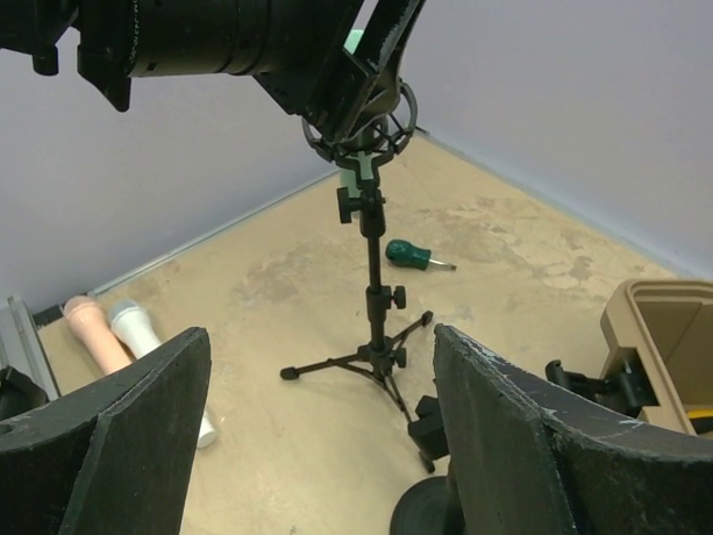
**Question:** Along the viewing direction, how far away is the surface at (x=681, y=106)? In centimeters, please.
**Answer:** 59.4 cm.

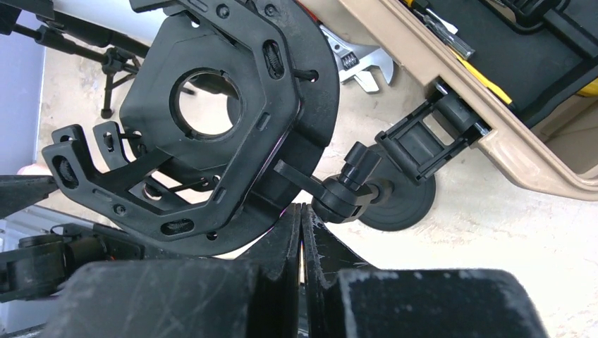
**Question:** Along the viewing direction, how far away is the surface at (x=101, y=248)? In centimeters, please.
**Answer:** 53.5 cm.

